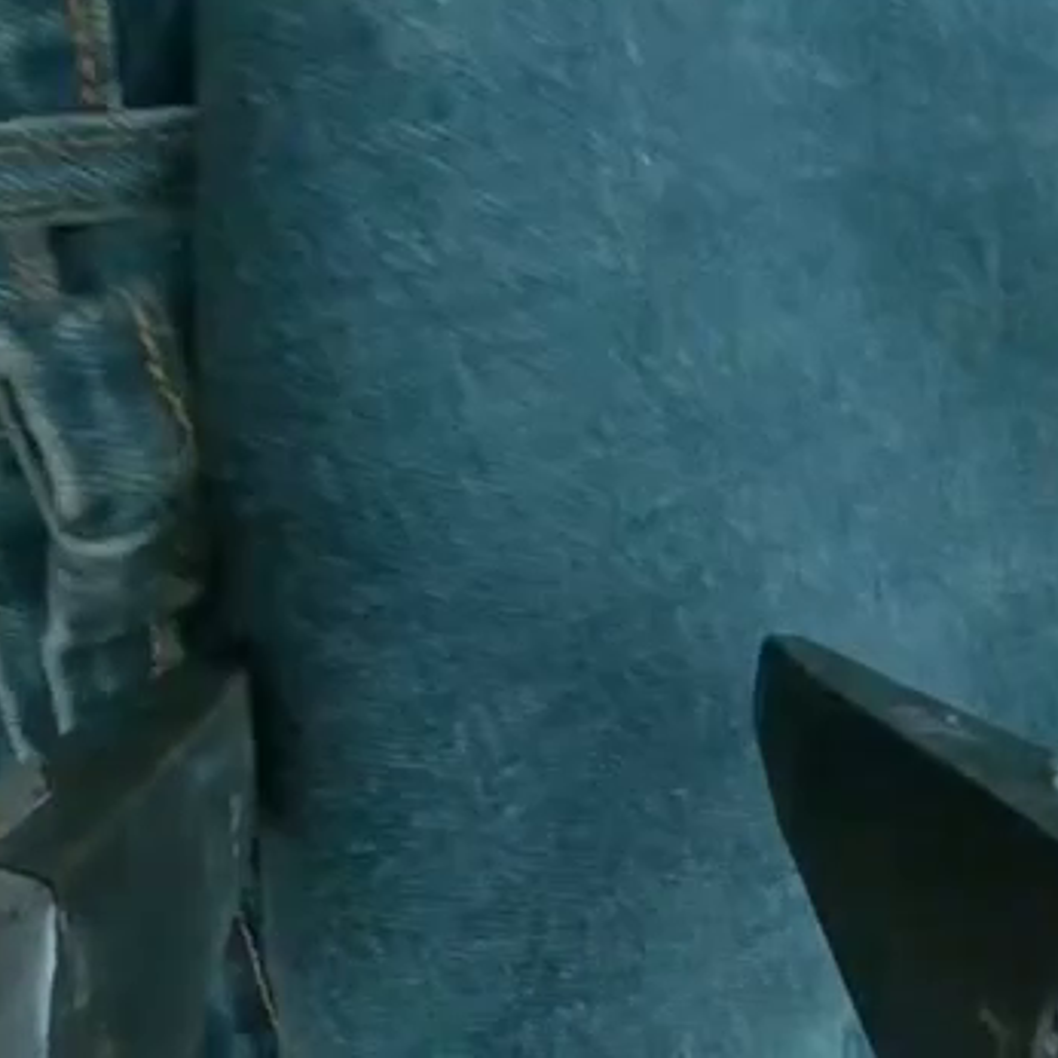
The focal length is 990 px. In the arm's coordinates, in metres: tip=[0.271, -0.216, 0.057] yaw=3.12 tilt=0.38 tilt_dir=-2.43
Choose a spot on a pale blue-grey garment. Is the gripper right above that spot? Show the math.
Pale blue-grey garment: at (790, 288)
Where the gripper would land: (510, 678)
Offset right in the image ≈ 0.034 m
Offset up in the image ≈ 0.044 m
Image right, in the arm's axes = (cos(yaw), sin(yaw)) = (cos(3.12), sin(3.12)) = (-1.000, 0.022)
Image up, in the arm's axes = (-sin(yaw), cos(yaw)) = (-0.022, -1.000)
Move = offset right · image right + offset up · image up = 0.034 · (-1.000, 0.022) + 0.044 · (-0.022, -1.000) = (-0.035, -0.043) m
Goal = tip + move = (0.271, -0.216) + (-0.035, -0.043) = (0.236, -0.259) m
Length of the move = √((-0.035)² + (-0.043)²) = 0.055 m
Lined up (within 0.02 m)? 0.055 ≥ 0.02, so no
